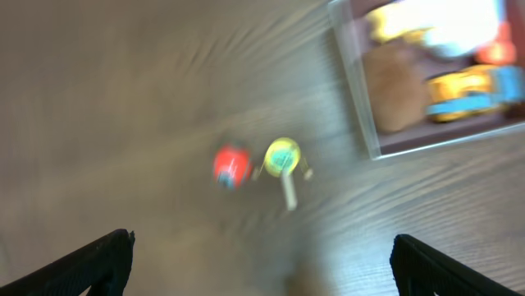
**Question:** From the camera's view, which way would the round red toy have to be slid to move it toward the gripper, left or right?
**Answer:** Right.

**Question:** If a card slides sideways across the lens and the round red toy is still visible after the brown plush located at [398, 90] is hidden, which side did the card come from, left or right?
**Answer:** Right.

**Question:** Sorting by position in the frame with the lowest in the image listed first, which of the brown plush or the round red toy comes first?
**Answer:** The round red toy.

